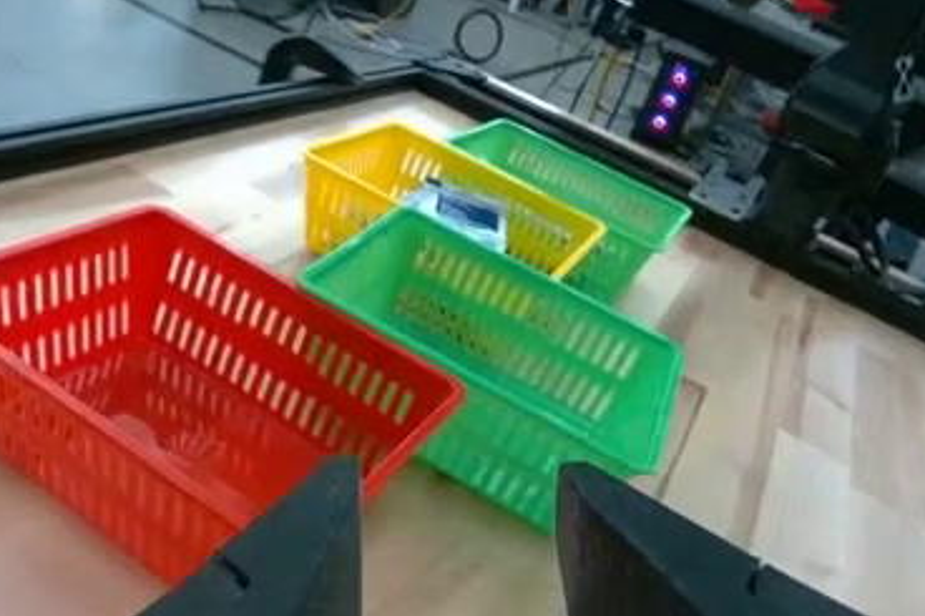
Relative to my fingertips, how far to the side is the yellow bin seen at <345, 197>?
Roughly 3.9 cm left.
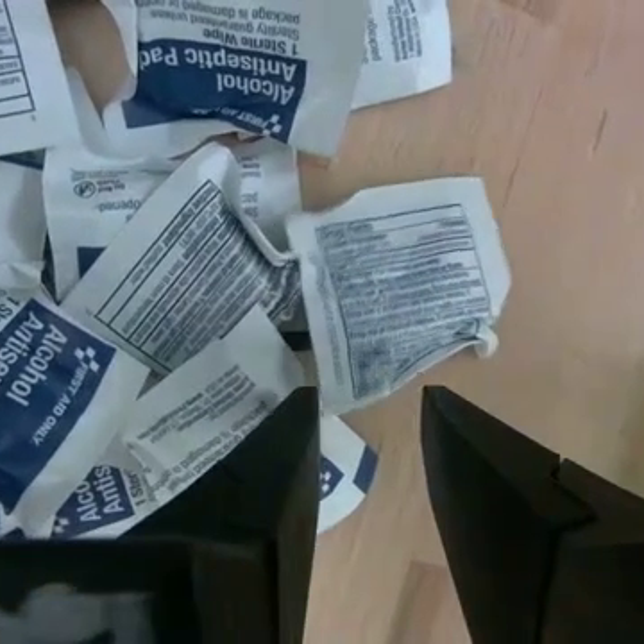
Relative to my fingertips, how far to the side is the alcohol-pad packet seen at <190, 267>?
Roughly 3.9 cm left.
